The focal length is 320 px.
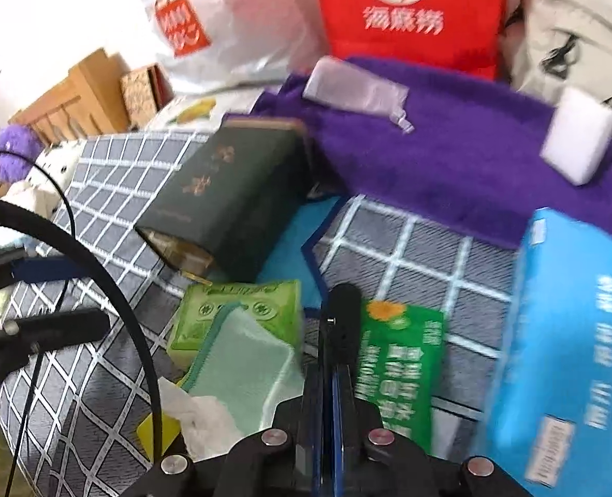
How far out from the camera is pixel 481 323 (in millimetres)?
169

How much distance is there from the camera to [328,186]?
0.25m

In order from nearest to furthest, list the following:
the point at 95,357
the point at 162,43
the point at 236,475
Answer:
the point at 236,475 → the point at 95,357 → the point at 162,43

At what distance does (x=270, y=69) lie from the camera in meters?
0.39

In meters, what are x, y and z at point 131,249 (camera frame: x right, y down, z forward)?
(-0.163, -0.004, 0.267)

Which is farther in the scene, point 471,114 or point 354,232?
point 471,114

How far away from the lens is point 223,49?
35.7cm

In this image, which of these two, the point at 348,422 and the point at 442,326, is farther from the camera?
the point at 442,326

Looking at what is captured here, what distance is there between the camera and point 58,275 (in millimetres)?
158

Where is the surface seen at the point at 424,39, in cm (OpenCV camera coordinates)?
(13.3, -25.7, 30.3)

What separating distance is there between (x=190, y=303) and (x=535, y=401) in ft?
0.60

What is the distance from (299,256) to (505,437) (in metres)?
0.17

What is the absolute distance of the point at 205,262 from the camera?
18.6 cm

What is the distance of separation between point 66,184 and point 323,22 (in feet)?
3.47

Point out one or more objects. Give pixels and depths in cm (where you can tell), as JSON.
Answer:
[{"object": "white sponge block", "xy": [579, 137], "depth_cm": 18.5}, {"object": "purple towel", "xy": [450, 147], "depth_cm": 26.0}, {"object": "dark green packet", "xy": [398, 354], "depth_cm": 15.6}, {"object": "light green tissue pack", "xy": [278, 308], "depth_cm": 17.0}, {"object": "blue tissue pack", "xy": [574, 354], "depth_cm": 9.3}, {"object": "clear pouch", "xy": [351, 88]}]

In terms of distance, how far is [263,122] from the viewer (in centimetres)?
23.0

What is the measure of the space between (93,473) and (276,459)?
194 mm

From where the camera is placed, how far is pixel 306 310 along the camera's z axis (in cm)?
19.5
